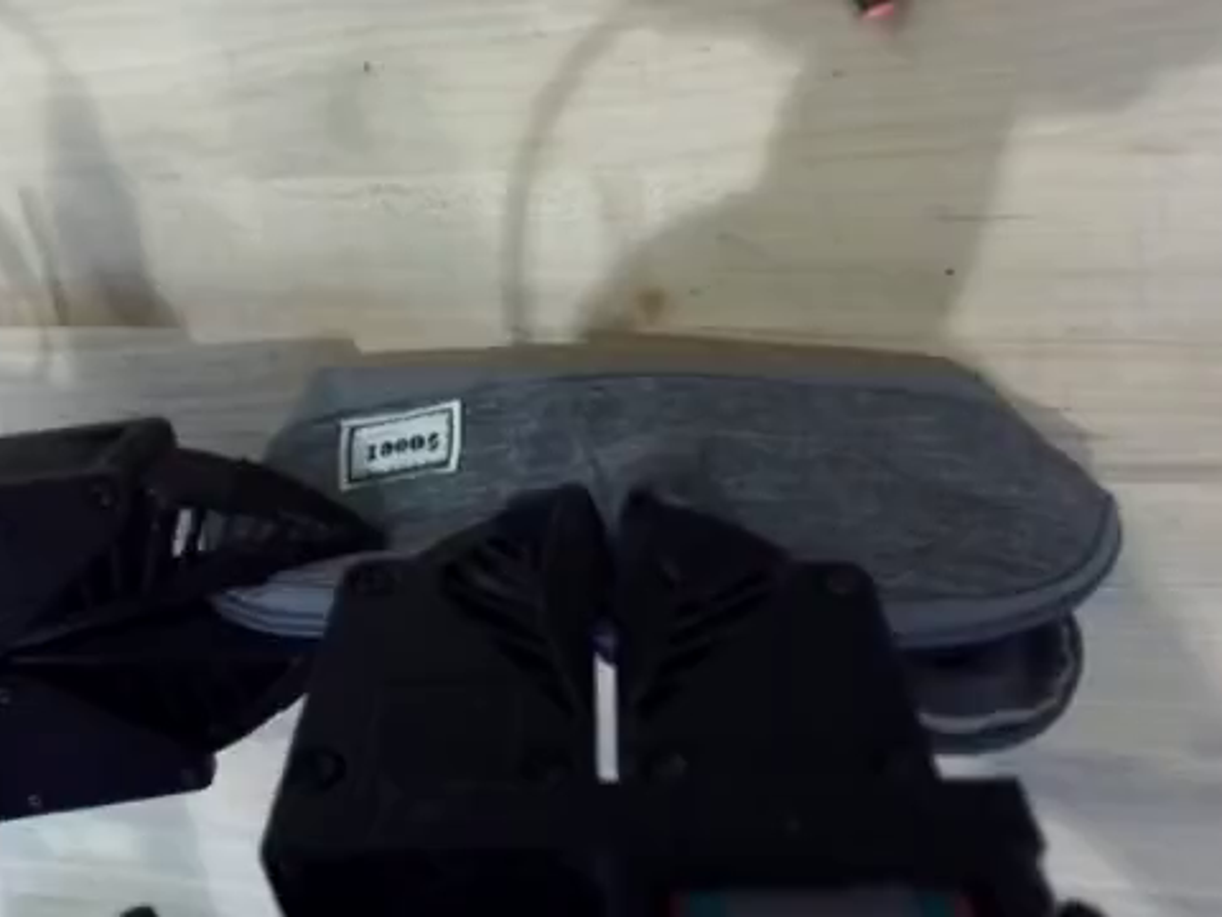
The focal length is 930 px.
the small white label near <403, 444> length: 3.5 centimeters.
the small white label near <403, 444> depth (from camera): 25.4 centimeters.
